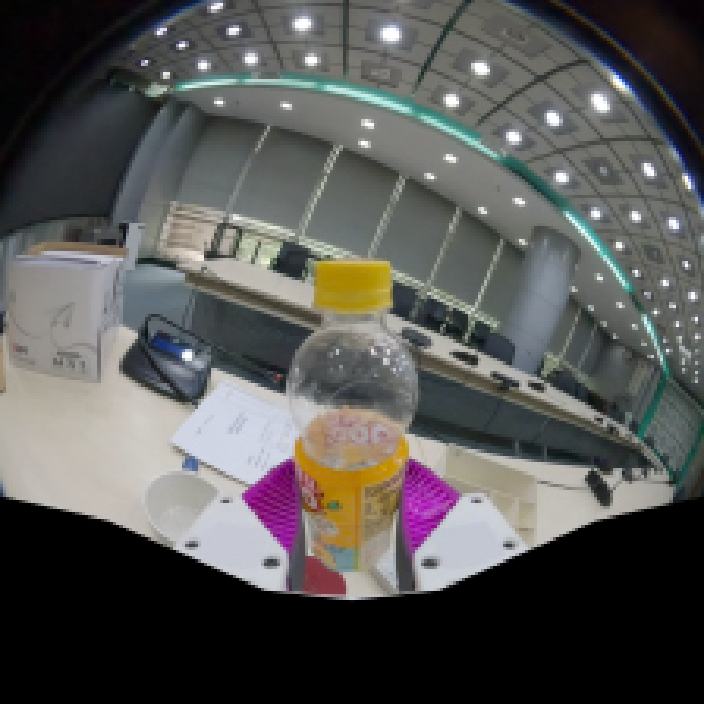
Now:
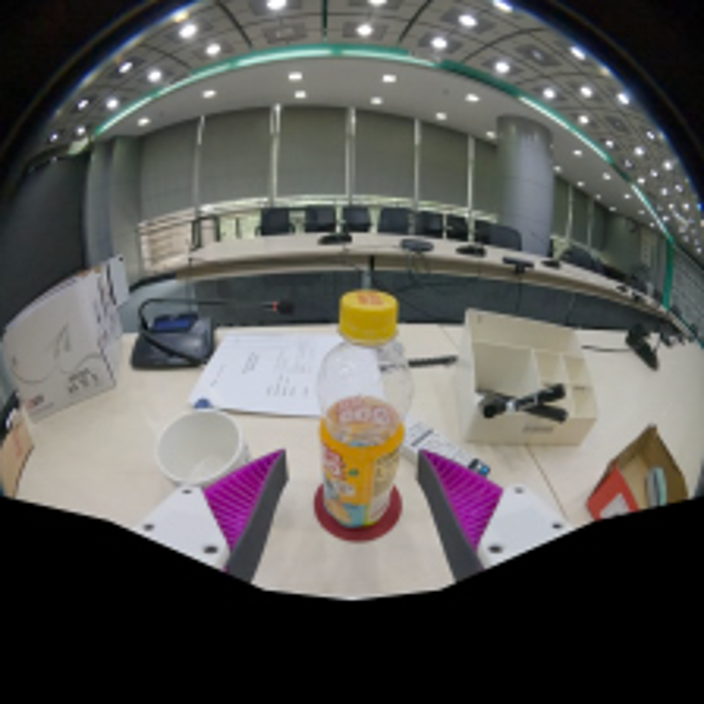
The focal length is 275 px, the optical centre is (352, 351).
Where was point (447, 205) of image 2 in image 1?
[455, 299]
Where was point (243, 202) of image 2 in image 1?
[271, 228]
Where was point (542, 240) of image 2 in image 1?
[534, 359]
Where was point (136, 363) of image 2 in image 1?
[126, 368]
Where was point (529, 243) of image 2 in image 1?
[521, 359]
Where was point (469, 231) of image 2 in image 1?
[468, 330]
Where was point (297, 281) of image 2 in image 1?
[293, 330]
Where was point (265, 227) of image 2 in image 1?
[281, 263]
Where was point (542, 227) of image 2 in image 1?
[538, 345]
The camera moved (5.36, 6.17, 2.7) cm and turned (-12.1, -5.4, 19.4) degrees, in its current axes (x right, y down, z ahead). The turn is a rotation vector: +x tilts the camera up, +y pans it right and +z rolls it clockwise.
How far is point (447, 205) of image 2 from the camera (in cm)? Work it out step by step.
In image 1: (455, 299)
Lens distortion: too large to triangulate
Depth by eye ≈ 506.4 cm
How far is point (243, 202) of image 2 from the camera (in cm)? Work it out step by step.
In image 1: (271, 228)
Lens distortion: too large to triangulate
Depth by eye ≈ 405.9 cm
